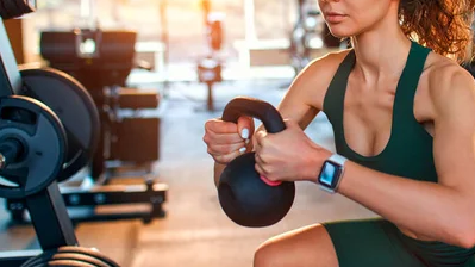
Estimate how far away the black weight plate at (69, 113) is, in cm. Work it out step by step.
Opposite edges: (22, 69), (68, 179)
True span ≈ 34.9 cm
Span in the image = √((68 - 22)² + (179 - 69)²) = 119 px
Focal length ≈ 690 px
Distance from the camera = focal length · true span / span in the image = 690 · 34.9 / 119 = 202.4 cm
